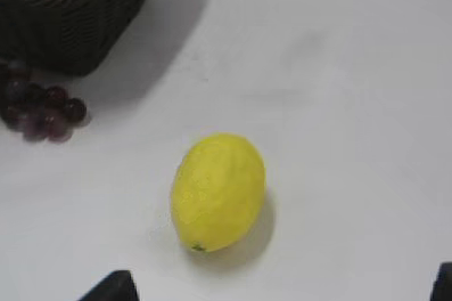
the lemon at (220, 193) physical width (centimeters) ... 5.8
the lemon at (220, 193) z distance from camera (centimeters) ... 32.6
